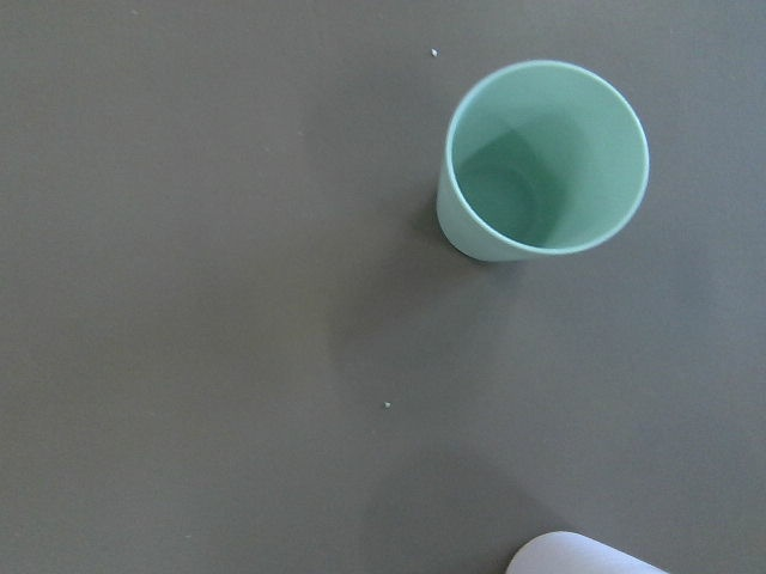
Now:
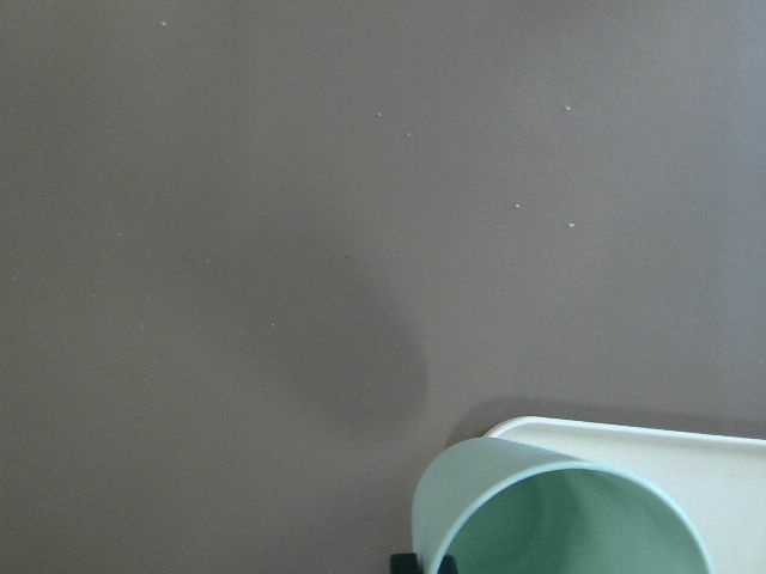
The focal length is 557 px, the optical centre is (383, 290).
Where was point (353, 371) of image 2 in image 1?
out of view
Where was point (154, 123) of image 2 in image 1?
out of view
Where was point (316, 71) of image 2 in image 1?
out of view
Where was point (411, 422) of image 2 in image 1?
out of view
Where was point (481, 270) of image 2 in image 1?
out of view
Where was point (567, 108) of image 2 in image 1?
out of view
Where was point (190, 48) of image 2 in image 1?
out of view
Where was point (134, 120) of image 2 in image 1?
out of view
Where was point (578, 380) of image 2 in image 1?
out of view
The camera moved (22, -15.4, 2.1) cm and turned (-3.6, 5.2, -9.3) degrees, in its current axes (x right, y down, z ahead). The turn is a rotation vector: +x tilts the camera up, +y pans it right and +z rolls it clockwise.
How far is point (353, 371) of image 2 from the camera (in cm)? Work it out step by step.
Match in image 1: out of view, so can't triangulate
Estimated depth ≈ 27.2 cm
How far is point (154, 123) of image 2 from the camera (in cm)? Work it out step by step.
Match in image 1: out of view, so can't triangulate
Estimated depth ≈ 25.7 cm
